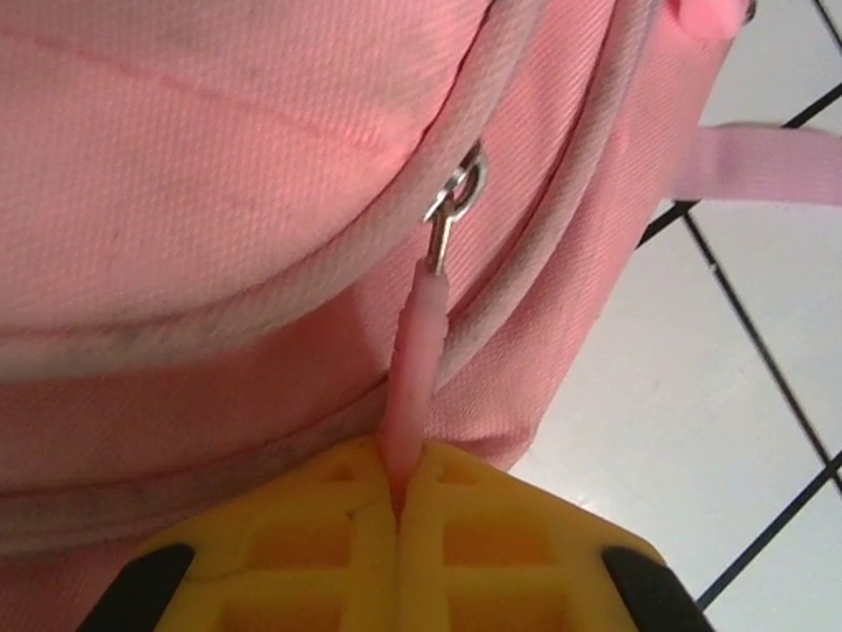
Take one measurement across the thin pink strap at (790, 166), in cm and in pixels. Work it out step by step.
True size ≈ 2.5 cm
Endpoints: (788, 201), (793, 130)
Size in pixels = √((793 - 788)² + (201 - 130)²) = 71 px
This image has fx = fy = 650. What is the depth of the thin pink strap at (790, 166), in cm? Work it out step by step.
Distance = focal length · true size / size in pixels = 650 · 2.5 / 71 = 22.9 cm
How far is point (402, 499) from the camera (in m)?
0.075
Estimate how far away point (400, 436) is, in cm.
8.4
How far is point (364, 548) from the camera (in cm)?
6.5
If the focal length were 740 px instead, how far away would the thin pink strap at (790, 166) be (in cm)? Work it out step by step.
Distance = focal length · true size / size in pixels = 740 · 2.5 / 71 = 26.1 cm
